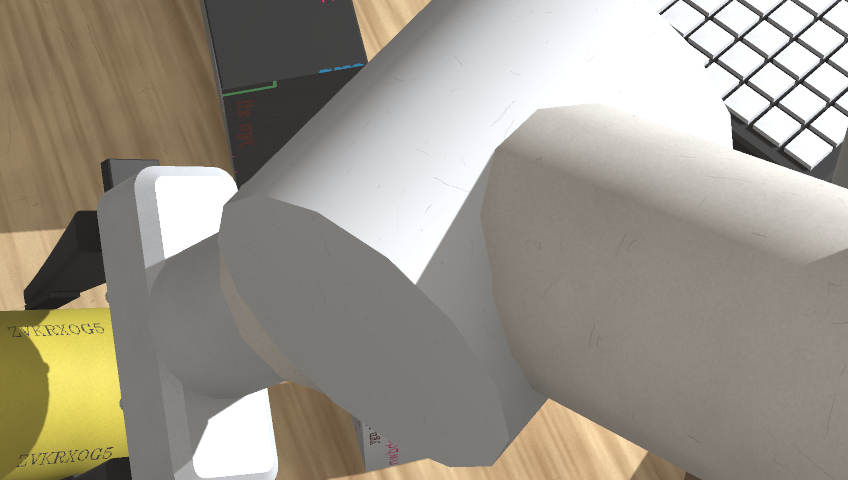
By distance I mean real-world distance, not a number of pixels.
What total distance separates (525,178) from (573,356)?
0.136 feet

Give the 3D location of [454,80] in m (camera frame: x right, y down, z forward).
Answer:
(0.007, -0.036, 0.419)

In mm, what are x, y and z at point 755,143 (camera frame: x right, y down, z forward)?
(157, -46, 868)

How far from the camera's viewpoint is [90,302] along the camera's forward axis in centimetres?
83.8

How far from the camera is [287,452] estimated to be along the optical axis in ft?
2.605

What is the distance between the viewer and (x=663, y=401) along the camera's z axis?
1.197 ft

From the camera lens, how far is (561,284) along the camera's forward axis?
15.09 inches

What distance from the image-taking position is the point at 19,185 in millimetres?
875

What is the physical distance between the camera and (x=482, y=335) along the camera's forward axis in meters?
0.398

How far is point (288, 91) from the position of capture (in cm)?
79.6

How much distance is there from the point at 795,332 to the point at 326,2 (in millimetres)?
500

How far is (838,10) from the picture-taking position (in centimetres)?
91.0

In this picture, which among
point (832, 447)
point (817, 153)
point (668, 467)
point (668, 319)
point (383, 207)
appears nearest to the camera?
point (832, 447)

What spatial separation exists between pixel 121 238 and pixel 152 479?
0.243 feet

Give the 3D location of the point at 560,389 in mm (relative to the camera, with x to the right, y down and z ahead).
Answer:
(30, 32, 398)

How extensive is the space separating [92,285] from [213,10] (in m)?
0.214

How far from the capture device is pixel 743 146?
2.855 feet

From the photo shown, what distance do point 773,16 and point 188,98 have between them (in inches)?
11.47

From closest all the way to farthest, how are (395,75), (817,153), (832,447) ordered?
1. (832,447)
2. (395,75)
3. (817,153)

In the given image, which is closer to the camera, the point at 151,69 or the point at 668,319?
the point at 668,319

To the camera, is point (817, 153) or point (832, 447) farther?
point (817, 153)

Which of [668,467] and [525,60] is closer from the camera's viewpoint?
[525,60]

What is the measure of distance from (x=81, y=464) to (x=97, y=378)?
0.031m
